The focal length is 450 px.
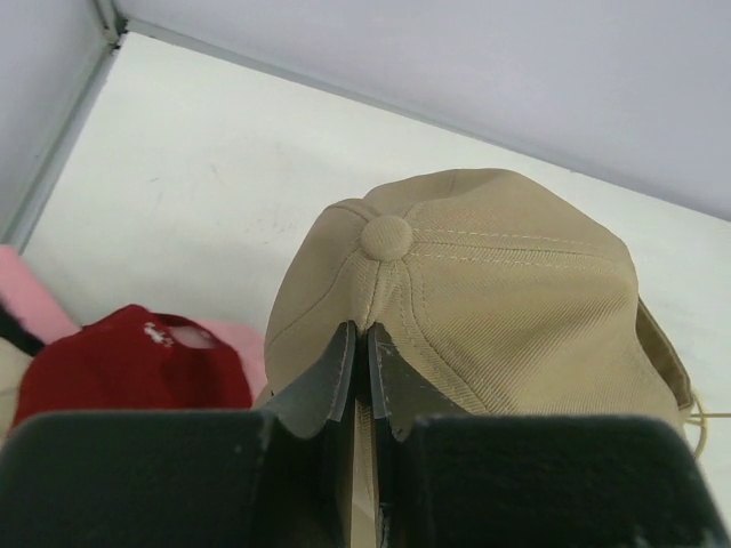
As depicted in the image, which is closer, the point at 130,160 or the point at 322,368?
the point at 322,368

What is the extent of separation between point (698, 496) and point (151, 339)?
0.37m

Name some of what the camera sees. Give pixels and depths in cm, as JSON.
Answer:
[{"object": "beige cap", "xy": [491, 285], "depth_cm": 15.2}]

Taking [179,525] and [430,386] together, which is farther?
[430,386]

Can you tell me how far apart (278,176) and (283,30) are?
19.5cm

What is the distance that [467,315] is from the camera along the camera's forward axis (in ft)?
0.49

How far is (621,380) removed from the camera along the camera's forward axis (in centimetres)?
16.4

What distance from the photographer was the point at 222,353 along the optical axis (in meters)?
0.40

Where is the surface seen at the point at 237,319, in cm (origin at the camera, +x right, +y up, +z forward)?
(-15.7, -4.5, 53.5)

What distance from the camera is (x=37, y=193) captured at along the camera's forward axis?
536mm

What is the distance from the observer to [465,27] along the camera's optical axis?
0.54 meters

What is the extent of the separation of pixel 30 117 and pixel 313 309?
584 mm

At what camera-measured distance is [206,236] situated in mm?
556

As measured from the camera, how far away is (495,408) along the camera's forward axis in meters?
0.14

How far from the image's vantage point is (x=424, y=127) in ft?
2.24

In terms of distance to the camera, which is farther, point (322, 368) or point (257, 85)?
point (257, 85)

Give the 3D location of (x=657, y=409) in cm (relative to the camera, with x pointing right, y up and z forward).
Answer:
(10.7, -4.7, 16.4)

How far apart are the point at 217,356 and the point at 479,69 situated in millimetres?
492
